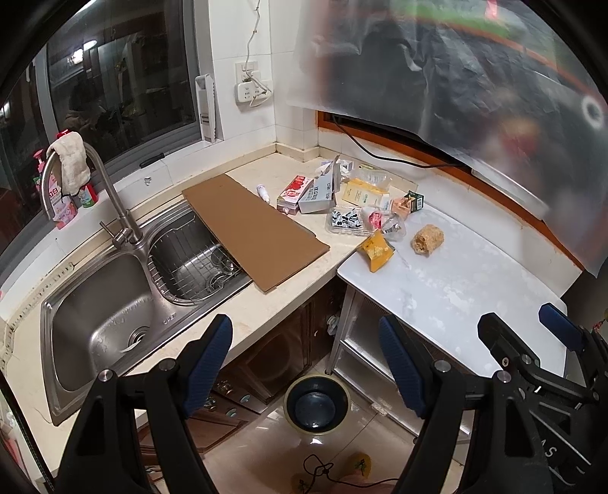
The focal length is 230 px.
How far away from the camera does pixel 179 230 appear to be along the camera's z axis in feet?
1.92

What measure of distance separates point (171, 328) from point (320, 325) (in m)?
0.43

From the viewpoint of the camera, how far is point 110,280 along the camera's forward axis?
20.31 inches

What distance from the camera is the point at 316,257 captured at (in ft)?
1.52

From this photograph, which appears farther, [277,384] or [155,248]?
[277,384]

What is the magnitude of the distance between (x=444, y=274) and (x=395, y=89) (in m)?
0.46

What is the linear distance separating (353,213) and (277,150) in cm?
50.7

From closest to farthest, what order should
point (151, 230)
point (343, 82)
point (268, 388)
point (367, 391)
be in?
point (343, 82) → point (151, 230) → point (268, 388) → point (367, 391)

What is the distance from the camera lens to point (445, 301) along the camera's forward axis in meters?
0.39

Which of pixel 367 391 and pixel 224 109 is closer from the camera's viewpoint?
pixel 224 109

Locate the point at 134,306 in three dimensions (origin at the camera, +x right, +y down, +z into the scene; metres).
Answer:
(-0.540, 0.155, 0.598)

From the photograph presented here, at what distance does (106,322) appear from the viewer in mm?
540

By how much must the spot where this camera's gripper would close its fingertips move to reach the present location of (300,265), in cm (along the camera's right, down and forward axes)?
(-0.5, -2.1, 31.7)

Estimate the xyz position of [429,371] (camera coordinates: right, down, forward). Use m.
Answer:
(0.047, 0.042, 0.070)

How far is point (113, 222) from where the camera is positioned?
1.761ft

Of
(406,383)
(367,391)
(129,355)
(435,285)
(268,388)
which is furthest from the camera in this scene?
(367,391)

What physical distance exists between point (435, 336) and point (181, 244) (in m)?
0.66

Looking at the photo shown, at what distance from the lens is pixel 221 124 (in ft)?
2.13

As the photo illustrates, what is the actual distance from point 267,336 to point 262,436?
0.69 m

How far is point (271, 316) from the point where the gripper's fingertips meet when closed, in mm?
268

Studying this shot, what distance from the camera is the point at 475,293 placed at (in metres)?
0.40

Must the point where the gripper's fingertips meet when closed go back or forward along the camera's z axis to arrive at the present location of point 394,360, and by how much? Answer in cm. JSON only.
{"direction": "back", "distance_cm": 4.0}

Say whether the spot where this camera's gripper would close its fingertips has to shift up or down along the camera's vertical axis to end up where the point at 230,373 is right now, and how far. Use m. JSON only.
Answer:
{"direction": "down", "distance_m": 0.200}

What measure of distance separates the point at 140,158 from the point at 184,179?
19.2 cm

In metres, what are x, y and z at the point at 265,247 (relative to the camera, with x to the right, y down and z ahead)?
(-0.079, -0.021, 0.484)

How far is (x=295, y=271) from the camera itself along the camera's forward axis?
439 millimetres

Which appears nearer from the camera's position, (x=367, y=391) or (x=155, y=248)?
(x=155, y=248)
